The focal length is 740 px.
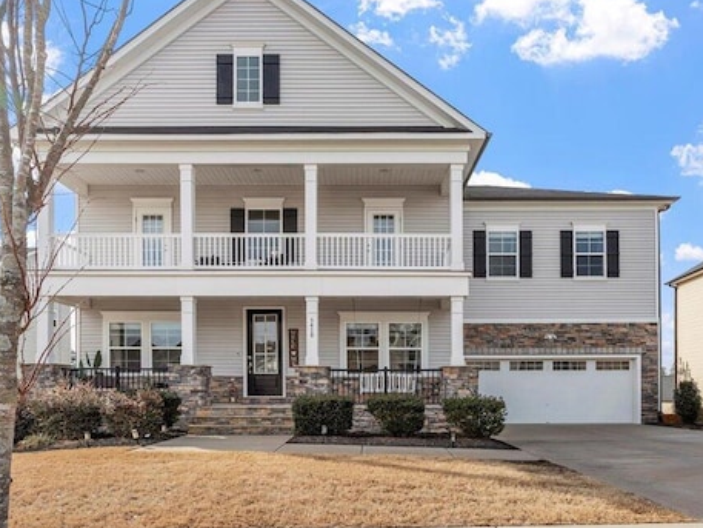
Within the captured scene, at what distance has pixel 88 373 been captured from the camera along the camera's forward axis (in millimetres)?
17275

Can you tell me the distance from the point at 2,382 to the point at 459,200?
14.1 meters

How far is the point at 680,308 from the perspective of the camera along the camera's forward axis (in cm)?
2876

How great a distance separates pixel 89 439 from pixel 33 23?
1096 centimetres

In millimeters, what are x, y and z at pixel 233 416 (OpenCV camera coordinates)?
(-2675, 3439, 16902)

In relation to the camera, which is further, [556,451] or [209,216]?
[209,216]

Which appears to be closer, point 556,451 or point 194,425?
point 556,451

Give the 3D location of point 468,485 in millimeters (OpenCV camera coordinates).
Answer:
(1410, 2667, 8987)

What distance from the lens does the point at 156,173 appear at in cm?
1872

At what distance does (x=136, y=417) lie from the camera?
1406 centimetres

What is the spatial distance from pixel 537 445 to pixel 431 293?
424 cm

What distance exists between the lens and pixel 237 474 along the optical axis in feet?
30.4

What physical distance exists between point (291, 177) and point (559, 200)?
766cm

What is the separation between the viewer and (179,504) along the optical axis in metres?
8.01

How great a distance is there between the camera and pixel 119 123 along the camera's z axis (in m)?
18.2

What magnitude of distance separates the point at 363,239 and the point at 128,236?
18.7ft

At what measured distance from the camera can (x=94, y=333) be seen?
2006cm

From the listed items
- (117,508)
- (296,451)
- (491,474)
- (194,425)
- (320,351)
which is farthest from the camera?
(320,351)

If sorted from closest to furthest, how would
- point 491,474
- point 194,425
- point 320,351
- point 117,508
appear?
point 117,508
point 491,474
point 194,425
point 320,351

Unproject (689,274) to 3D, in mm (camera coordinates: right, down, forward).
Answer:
(12634, 399, 27578)

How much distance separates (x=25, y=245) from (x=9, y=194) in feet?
1.13

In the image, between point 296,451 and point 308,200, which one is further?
point 308,200

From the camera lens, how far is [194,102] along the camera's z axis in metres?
18.6
